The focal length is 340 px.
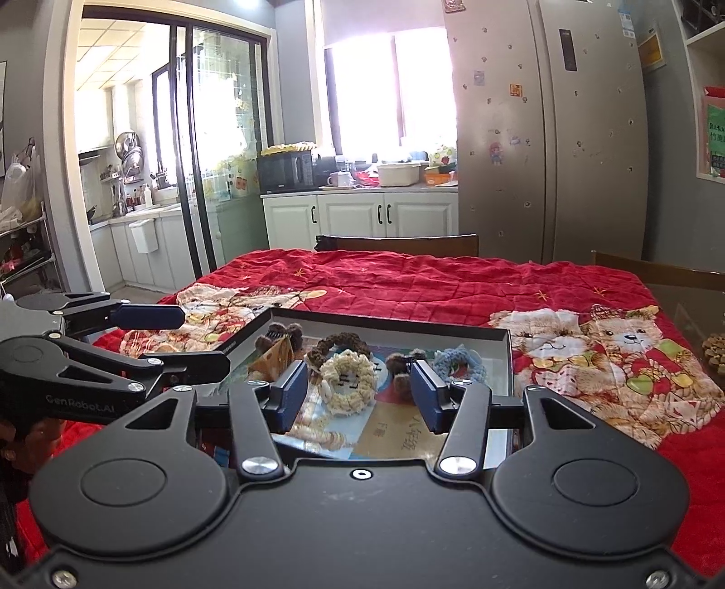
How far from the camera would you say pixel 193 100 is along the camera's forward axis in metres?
1.645

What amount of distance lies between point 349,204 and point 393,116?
0.783 meters

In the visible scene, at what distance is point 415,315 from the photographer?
19.49 inches

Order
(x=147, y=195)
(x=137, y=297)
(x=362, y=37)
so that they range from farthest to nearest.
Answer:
1. (x=147, y=195)
2. (x=137, y=297)
3. (x=362, y=37)

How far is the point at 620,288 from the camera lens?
482 mm

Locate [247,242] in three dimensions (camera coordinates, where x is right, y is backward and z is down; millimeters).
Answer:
(-811, -2320, -309)

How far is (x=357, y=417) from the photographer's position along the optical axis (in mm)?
302

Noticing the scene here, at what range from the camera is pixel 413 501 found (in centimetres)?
4.8

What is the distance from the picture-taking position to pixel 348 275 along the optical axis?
2.161 feet

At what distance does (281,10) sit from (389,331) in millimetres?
2879

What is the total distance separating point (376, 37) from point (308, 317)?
2369 millimetres

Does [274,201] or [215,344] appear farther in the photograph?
[274,201]

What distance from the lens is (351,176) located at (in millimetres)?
2126

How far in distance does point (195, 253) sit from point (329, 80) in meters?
1.615

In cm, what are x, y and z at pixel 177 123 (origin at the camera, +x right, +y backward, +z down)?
(-108.8, -162.7, -96.5)

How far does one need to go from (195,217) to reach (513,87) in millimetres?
1898

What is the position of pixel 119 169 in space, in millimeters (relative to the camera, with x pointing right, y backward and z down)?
(-2842, -3057, -1367)

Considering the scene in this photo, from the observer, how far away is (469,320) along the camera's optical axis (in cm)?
46.6

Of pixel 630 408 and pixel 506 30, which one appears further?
pixel 506 30

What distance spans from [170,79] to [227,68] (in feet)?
1.881

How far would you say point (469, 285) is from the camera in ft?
1.889

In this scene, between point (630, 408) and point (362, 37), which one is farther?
point (362, 37)

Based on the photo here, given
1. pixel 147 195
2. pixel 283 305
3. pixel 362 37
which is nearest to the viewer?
pixel 283 305
